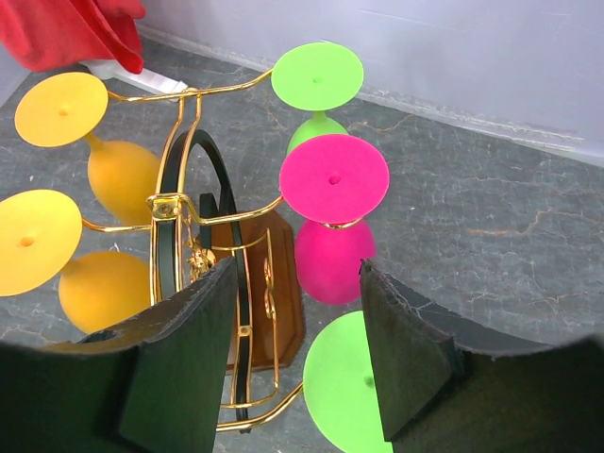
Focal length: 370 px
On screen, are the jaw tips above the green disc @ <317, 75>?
no

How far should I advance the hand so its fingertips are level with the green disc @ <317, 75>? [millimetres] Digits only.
205

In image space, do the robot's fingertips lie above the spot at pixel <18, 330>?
yes

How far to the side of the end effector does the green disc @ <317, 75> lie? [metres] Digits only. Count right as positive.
0.015

